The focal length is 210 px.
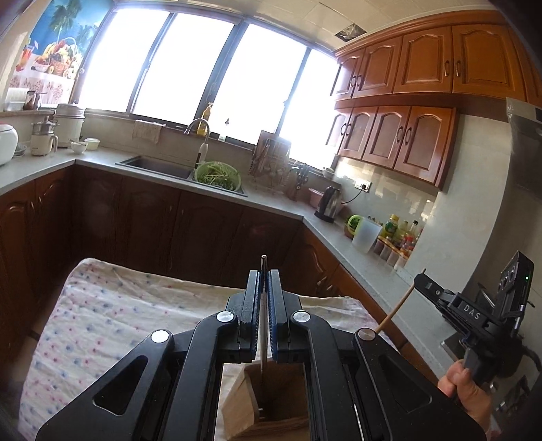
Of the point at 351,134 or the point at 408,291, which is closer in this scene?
the point at 408,291

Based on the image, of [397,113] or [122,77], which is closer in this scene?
[397,113]

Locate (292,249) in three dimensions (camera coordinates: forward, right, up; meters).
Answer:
(1.294, 0.133, -0.176)

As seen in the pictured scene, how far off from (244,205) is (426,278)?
102.7 cm

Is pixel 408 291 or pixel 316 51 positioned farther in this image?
pixel 316 51

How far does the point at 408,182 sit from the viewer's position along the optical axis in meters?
1.174

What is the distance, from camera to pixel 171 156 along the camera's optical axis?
4.638ft

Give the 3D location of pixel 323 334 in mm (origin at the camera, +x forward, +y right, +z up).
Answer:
(67, 19, -41)

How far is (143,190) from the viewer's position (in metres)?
0.968

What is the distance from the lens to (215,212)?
112.6 cm

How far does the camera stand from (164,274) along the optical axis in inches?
46.70

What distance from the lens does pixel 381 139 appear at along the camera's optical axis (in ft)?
3.652

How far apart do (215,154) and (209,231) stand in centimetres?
66.4

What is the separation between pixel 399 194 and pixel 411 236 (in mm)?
341

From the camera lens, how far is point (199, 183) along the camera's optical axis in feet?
3.724

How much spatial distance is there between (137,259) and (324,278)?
1.081 metres

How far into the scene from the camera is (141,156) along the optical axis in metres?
1.286

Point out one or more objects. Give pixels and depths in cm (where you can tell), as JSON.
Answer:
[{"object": "floral-cloth-covered bench", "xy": [110, 316], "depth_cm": 26.9}, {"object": "thin grey metal utensil handle", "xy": [263, 340]}]
